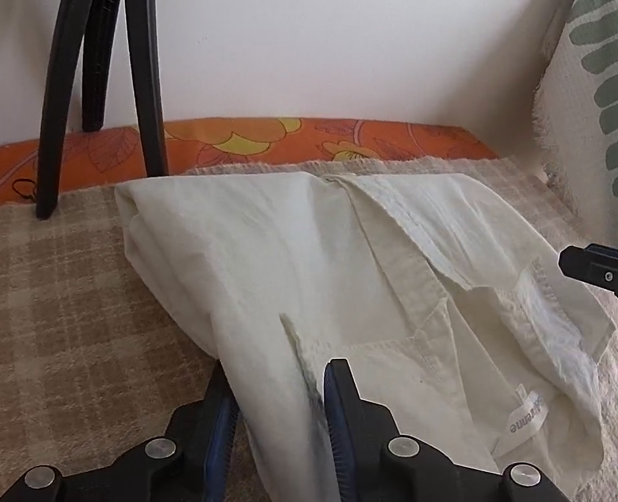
The point at (477, 486) appears at a camera distance of 65 millimeters.
The photo places the point at (511, 251) at a depth of 238 millimeters.
By my estimate, the point at (202, 125) is 299 millimeters from the camera.
In this image, the depth of the point at (208, 240) is roughly 137 millimeters.
